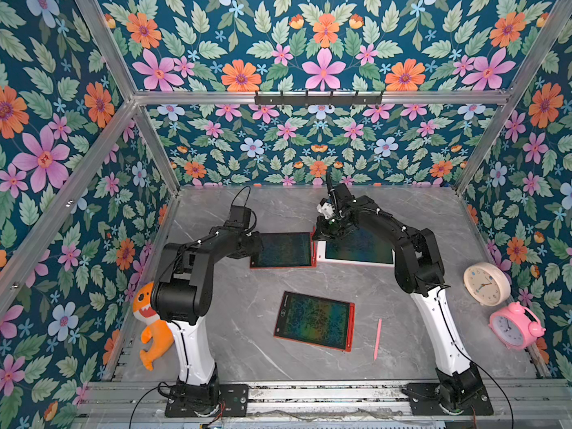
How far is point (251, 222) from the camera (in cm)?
112.0
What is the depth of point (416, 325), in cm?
88.0
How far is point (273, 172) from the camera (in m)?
1.21
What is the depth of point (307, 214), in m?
1.14
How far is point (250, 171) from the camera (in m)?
1.21
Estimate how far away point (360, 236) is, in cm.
106.7
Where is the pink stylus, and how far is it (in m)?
(377, 341), 0.845 m
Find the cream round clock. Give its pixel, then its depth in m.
(487, 284), 0.871 m
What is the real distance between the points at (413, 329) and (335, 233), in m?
0.36
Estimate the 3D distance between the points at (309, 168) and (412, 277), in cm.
67.3
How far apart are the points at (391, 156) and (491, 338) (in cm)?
68.3
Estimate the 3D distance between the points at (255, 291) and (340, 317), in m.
0.28
